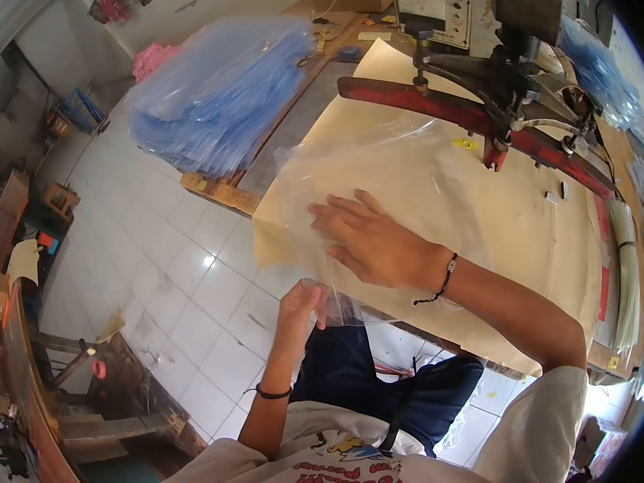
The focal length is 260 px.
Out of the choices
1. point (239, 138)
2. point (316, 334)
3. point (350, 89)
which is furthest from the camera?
point (316, 334)

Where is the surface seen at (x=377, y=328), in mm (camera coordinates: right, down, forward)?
(253, 382, 1072)

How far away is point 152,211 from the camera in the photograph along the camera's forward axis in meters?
1.57

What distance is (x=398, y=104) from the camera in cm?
32.2

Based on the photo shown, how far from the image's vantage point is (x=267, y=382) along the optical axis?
34.3cm

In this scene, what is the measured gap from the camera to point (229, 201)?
1.329 feet

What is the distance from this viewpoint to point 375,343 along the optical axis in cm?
105.3

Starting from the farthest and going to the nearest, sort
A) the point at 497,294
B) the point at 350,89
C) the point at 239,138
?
1. the point at 239,138
2. the point at 350,89
3. the point at 497,294

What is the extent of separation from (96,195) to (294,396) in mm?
2761

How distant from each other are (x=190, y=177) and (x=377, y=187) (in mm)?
355

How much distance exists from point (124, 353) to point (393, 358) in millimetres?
1615

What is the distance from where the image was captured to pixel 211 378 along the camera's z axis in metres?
1.08

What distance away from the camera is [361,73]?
0.45m

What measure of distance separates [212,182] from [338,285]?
285 millimetres

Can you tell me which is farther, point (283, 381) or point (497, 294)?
point (283, 381)

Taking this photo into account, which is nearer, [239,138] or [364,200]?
[364,200]

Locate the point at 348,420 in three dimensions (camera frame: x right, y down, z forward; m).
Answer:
(0.062, 0.333, 0.393)

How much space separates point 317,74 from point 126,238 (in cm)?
186.6

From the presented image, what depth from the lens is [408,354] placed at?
99.2 cm

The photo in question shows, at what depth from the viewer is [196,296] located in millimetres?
1307

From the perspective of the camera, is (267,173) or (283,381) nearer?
(283,381)

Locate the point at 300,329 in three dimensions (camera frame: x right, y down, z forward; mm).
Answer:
(-28, 120, 334)

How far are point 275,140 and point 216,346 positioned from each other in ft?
3.70
